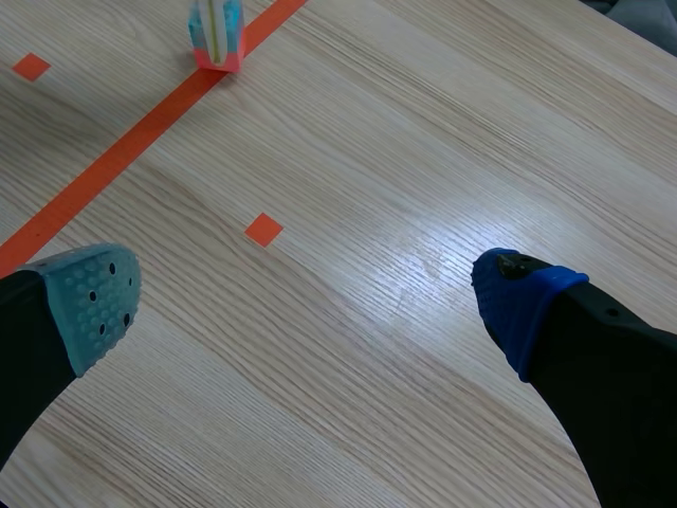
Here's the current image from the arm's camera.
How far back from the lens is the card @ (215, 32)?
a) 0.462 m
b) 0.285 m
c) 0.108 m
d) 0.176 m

b) 0.285 m

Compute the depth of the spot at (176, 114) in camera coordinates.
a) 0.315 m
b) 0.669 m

a) 0.315 m

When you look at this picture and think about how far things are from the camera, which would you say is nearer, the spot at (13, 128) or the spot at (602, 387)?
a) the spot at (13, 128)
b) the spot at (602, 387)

b) the spot at (602, 387)

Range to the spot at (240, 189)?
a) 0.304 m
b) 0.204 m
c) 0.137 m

a) 0.304 m

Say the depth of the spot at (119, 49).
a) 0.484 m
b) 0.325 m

b) 0.325 m

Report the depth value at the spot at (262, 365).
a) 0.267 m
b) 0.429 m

a) 0.267 m

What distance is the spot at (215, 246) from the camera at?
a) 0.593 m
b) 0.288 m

b) 0.288 m

